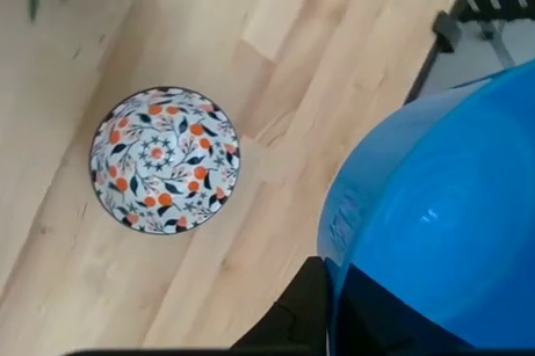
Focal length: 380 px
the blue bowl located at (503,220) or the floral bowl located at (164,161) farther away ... floral bowl
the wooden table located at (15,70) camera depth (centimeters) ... 27
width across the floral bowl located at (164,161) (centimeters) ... 12
